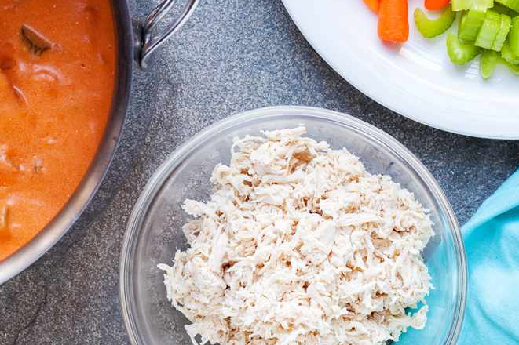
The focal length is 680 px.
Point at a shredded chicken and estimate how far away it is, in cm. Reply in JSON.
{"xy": [300, 263], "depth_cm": 34.8}
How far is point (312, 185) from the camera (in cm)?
36.1
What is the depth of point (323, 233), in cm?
34.8
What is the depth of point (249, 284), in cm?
34.8
